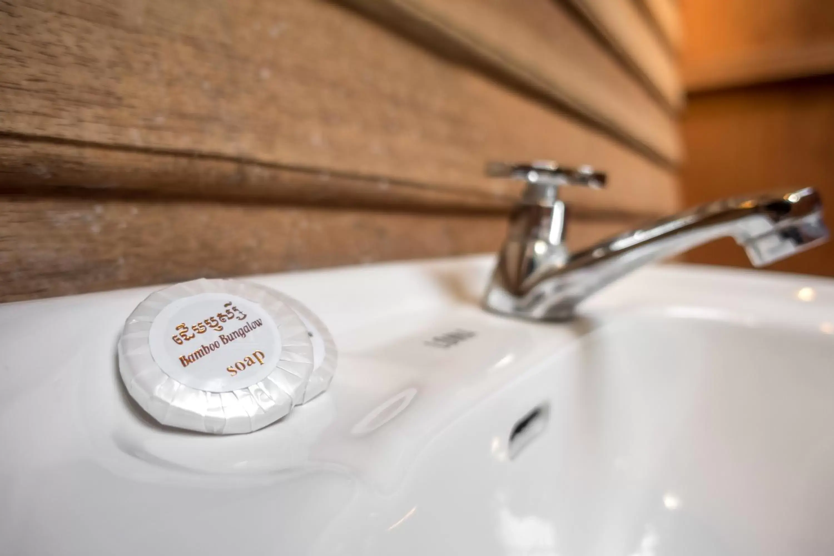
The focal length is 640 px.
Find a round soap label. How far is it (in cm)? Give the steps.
Location: (215, 342)
Edges: (150, 335), (280, 348)
Size in the image = √((280 − 150)² + (348 − 335)²) = 131 px
Real size ≈ 3.3 cm
Depth = focal length × real size / size in the image = 640 × 3.3 / 131 = 16.1 cm
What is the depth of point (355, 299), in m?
0.246
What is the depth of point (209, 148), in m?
0.209
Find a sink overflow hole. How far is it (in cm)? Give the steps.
Location: (528, 428)
Edges: (509, 458), (548, 404)
Size in the image = √((548 − 509)² + (458 − 404)²) = 67 px
Real size ≈ 2.3 cm
Depth = focal length × real size / size in the image = 640 × 2.3 / 67 = 22.0 cm
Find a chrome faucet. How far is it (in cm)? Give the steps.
Location: (600, 264)
Edges: (498, 257), (821, 217)
Size in the image = √((821 − 498)² + (257 − 217)²) = 325 px
Real size ≈ 12.9 cm
Depth = focal length × real size / size in the image = 640 × 12.9 / 325 = 25.4 cm
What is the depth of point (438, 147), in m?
0.334
